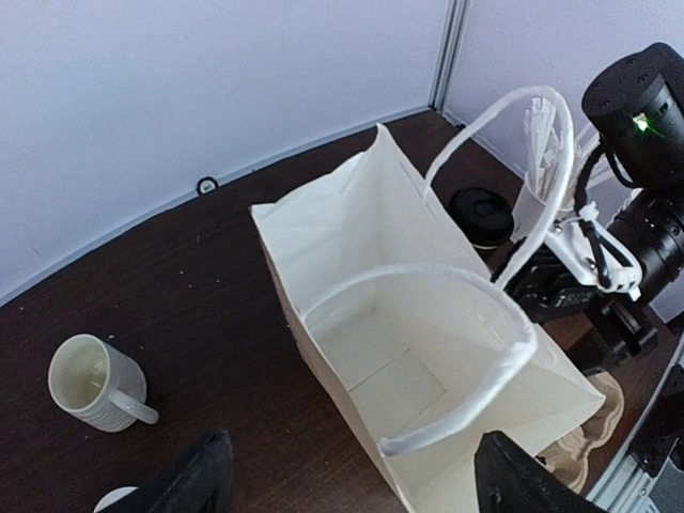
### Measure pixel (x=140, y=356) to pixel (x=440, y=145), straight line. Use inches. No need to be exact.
25

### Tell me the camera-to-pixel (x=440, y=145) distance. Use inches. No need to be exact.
26

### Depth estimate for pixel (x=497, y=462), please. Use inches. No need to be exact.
3

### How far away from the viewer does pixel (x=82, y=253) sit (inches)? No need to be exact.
19

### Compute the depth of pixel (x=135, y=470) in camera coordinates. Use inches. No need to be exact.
13

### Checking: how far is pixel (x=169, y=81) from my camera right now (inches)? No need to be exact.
17

